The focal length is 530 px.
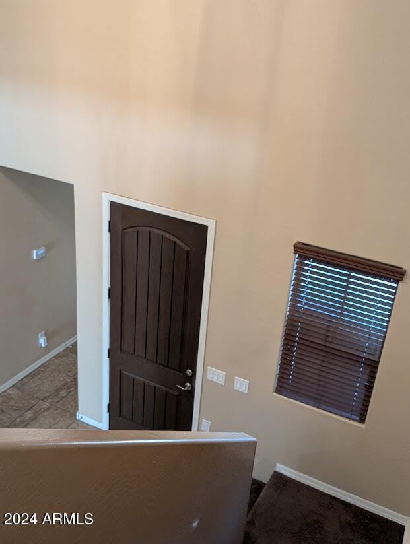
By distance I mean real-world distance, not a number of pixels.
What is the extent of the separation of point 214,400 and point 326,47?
2.84m

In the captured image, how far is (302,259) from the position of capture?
3.73m

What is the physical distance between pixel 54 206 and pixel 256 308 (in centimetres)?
293

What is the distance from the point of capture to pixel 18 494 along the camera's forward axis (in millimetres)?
1267

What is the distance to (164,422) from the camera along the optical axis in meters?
4.91

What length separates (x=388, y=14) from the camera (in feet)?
9.71

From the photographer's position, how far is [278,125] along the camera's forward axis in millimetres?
3482

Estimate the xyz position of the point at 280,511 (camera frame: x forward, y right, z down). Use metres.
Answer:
(3.95, 0.56, 1.79)

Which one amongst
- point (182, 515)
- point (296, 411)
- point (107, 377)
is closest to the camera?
point (182, 515)

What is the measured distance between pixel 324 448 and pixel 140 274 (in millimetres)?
2031

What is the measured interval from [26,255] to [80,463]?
462cm

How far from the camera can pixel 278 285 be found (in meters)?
3.85

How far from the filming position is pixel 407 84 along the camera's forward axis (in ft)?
9.95

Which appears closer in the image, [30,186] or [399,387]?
[399,387]

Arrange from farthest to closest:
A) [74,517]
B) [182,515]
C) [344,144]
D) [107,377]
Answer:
[107,377], [344,144], [182,515], [74,517]

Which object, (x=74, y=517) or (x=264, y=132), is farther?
(x=264, y=132)

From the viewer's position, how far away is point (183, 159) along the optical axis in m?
3.92

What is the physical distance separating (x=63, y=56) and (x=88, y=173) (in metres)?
0.91

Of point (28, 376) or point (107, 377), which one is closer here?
point (107, 377)

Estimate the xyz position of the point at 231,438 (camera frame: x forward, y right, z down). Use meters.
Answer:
(2.00, 0.10, 0.63)

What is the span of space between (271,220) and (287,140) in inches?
22.0

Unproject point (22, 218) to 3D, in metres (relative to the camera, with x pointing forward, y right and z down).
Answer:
(5.44, -1.88, -0.55)

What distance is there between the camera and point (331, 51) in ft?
10.4
